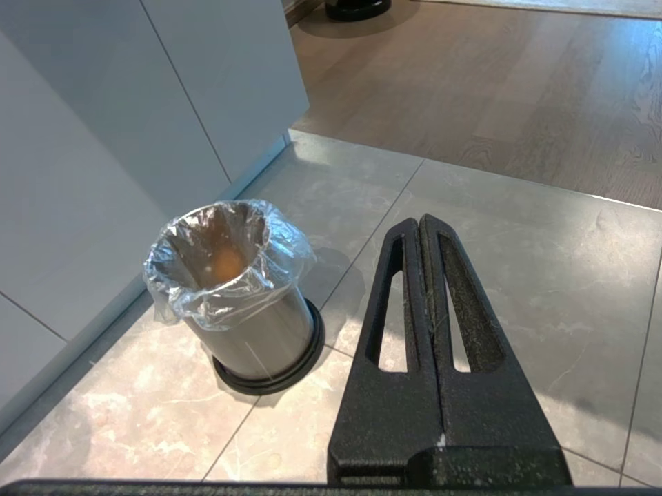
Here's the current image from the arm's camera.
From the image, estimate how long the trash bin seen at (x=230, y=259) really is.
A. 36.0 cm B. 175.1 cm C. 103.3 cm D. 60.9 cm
A
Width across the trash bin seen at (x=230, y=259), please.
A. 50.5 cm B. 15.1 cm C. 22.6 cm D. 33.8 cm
C
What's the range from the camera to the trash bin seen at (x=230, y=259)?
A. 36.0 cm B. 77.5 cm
B
